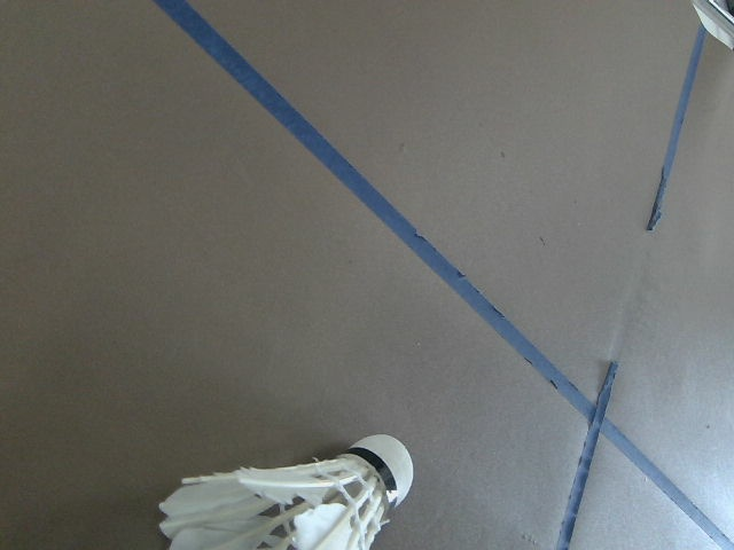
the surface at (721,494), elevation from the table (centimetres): 0
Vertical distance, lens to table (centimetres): 19
